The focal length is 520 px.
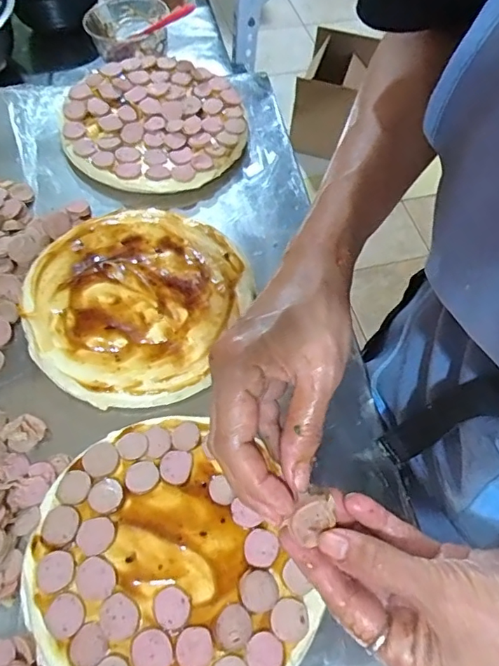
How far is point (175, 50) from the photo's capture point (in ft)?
2.481

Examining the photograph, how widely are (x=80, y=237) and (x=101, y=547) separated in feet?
0.915

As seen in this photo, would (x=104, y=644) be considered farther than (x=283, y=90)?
No

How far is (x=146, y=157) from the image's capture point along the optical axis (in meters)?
0.543

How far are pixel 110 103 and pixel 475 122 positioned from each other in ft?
1.543

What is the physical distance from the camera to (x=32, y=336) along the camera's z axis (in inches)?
17.02

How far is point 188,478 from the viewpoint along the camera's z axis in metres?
0.380

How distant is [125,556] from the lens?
0.348m

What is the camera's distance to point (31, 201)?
20.84 inches

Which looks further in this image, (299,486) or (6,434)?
(6,434)

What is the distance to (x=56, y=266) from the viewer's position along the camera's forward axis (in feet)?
1.531

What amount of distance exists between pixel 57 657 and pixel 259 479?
0.201m

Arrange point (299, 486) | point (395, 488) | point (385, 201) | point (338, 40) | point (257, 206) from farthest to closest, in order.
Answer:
point (338, 40) → point (257, 206) → point (395, 488) → point (385, 201) → point (299, 486)

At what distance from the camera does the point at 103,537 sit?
35.3 cm

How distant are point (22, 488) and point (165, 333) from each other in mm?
163

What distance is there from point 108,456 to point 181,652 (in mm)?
140

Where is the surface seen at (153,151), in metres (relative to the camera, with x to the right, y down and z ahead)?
(-0.102, -0.194, 0.550)

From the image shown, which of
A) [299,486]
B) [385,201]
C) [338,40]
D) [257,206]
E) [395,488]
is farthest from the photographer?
[338,40]

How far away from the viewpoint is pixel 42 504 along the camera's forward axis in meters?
0.371

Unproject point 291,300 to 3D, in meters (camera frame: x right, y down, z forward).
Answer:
(0.022, -0.017, 0.264)

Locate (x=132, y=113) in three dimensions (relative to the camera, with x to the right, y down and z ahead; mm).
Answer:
(-130, -243, 572)

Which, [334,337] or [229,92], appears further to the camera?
[229,92]

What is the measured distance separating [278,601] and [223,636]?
41mm
